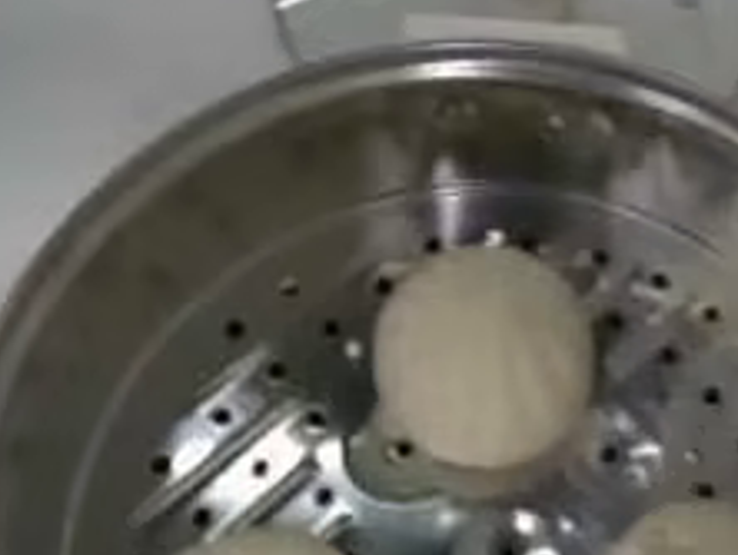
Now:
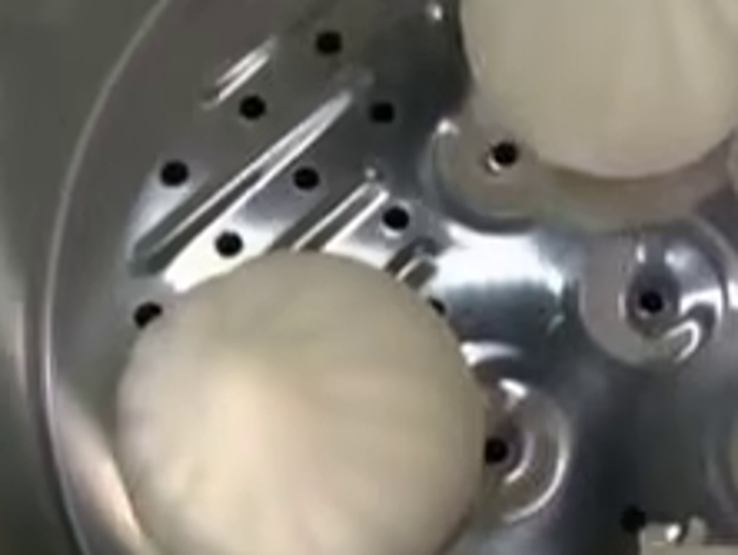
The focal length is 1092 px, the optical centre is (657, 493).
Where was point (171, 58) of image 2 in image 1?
[162, 382]
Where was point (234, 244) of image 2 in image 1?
[204, 517]
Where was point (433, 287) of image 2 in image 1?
[350, 545]
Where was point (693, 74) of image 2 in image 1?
[533, 405]
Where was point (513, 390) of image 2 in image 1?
out of view
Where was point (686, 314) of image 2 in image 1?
out of view
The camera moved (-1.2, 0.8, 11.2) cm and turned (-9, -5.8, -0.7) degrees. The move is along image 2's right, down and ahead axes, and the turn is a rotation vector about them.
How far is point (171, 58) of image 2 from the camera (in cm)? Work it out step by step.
Match in image 1: (162, 382)
Lens distortion: small
Without the rotation = (162, 382) rotated by (9, 5.8, 0.7) degrees = (280, 207)
Parallax in y = 207 − 58 = 149 px
Pixels from centre = 207 − 493 = -286 px
Depth = (focal length × move down − pixels from centre × move ahead) ÷ parallax = (1092 × 0.8 − (-286) × 11.2) ÷ 149 = (873.6 − (-3203.2)) ÷ 149 = 4076.8 ÷ 149 = 27.4 cm
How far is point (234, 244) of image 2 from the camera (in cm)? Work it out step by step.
Match in image 1: (204, 517)
Lens distortion: small
Without the rotation = (204, 517) rotated by (9, 5.8, 0.7) degrees = (326, 342)
Parallax in y = 342 − 244 = 98 px
Pixels from centre = 342 − 493 = -151 px
Depth = (focal length × move down − pixels from centre × move ahead) ÷ parallax = (1092 × 0.8 − (-151) × 11.2) ÷ 98 = (873.6 − (-1691.2)) ÷ 98 = 2564.8 ÷ 98 = 26.2 cm
